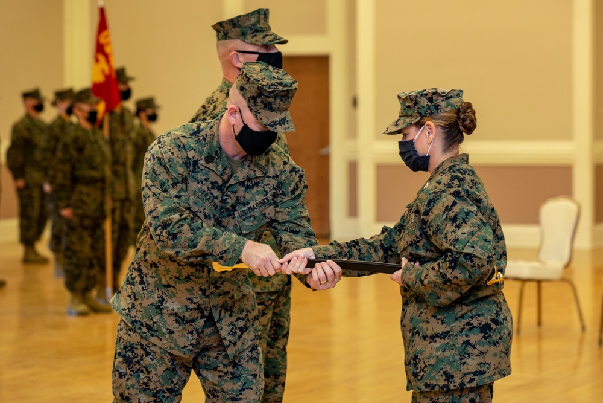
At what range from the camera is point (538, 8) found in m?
21.4

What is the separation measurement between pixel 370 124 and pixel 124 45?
4.42 meters

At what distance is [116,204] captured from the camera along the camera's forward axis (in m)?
15.2

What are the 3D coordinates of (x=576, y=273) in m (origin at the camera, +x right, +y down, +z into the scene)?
(2.80, 0.73, 17.78)

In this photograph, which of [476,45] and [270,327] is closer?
[270,327]

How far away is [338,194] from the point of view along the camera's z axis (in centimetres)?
2380

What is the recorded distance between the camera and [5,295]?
1623 cm

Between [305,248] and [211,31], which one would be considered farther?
[211,31]

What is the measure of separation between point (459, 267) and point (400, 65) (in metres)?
17.4

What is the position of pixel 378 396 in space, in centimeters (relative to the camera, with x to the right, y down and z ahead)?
(43, 108, 972)

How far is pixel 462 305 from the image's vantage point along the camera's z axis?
17.9 feet

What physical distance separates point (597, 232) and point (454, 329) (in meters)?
17.0

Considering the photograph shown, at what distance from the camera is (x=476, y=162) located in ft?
72.4

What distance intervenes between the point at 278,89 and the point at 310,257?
2.32ft

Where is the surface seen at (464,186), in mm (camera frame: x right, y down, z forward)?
(502, -45, 5383)

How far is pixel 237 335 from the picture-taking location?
564 cm

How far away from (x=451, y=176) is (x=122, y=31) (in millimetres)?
20125

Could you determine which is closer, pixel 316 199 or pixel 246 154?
pixel 246 154

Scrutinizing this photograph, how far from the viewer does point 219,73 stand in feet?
81.2

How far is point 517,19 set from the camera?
2161 cm

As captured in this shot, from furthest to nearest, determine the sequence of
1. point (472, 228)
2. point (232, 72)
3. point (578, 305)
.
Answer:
point (578, 305) → point (232, 72) → point (472, 228)

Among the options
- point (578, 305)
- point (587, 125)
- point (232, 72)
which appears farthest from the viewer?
point (587, 125)

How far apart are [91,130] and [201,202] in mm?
9285
